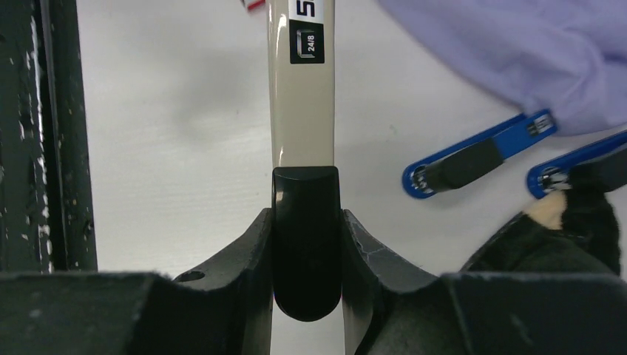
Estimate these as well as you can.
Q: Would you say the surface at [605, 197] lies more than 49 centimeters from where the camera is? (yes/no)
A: No.
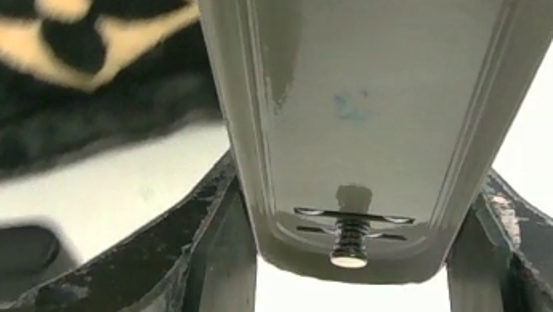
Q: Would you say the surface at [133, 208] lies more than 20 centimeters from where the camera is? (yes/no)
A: Yes.
